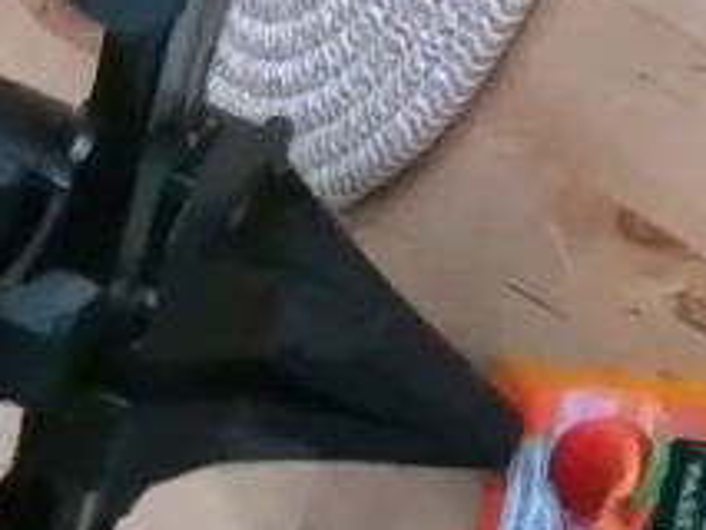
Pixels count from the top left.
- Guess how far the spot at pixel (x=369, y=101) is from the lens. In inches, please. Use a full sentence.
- From the lens, the spot at pixel (x=369, y=101) is about 10 in away.
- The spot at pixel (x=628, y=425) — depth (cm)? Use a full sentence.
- The estimated depth of the spot at pixel (x=628, y=425) from the camera is 19 cm.
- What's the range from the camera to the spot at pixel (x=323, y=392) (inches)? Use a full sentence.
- The z-distance from the camera to the spot at pixel (x=323, y=392) is 8 in.
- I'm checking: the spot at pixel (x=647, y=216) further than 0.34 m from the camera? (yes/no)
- No
